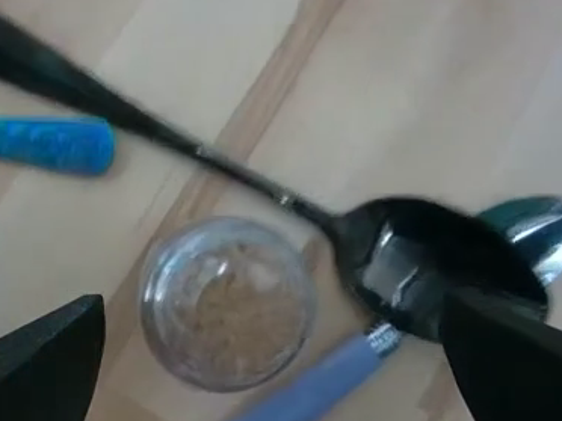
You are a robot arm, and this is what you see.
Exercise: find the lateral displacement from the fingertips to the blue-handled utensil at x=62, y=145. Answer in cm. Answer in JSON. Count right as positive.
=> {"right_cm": -6.1}
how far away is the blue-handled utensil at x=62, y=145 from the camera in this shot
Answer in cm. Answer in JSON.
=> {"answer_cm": 14.8}
